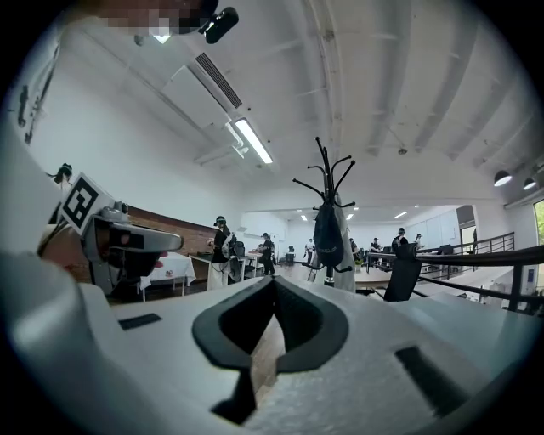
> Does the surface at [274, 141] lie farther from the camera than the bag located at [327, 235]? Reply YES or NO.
YES.
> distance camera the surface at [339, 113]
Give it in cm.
179.9cm.
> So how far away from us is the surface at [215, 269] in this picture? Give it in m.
2.107m.
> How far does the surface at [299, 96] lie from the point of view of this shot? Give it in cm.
166.3cm.
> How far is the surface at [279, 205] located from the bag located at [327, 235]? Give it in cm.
314.0cm.
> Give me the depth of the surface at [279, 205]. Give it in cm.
365.8cm.
